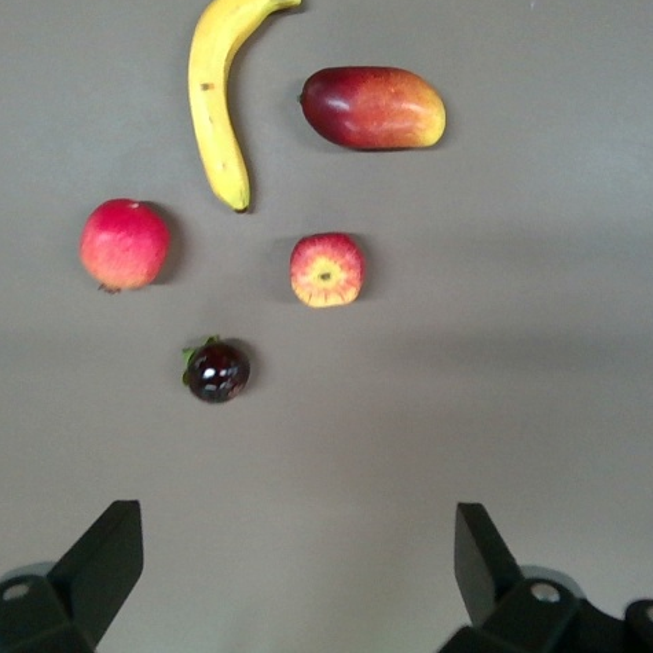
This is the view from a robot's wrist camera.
### If you number the objects in this photo along a horizontal line so that the apple gets a larger number than the banana, do you start counting from the left or right? Answer in JSON.
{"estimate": "left"}

### Suppose the apple was accidentally set down in the banana's spot. To return it, should it go left or right in this view? Answer in JSON.
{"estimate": "right"}

